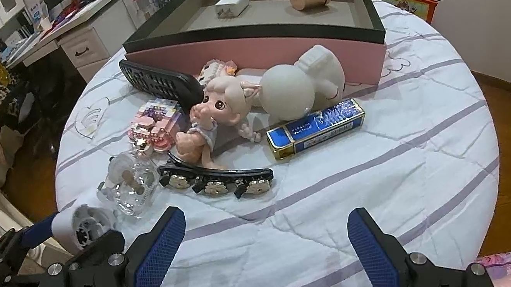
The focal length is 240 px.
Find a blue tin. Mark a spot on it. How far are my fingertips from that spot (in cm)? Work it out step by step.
Where the fingertips would meet: at (266, 213), depth ≈ 12.9 cm
Blue tin: at (316, 128), depth ≈ 17.5 cm
Ahead = object depth - fingertip depth = 17.5 - 12.9 = 4.6 cm
Right of the fingertips ≈ 3.7 cm
Down from the fingertips ≈ -5.1 cm
Total distance = √(ahead² + right² + down²) = √(4.6² + 3.7² + (-5.1)²) = 7.8 cm
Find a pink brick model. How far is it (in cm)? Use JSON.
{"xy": [155, 123], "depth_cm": 19.0}
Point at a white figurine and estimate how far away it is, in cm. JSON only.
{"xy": [300, 86], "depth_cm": 16.9}
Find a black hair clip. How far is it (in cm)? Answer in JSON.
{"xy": [215, 178], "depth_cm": 16.7}
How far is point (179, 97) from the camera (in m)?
0.20
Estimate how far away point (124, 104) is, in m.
0.24
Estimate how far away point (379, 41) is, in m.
0.17
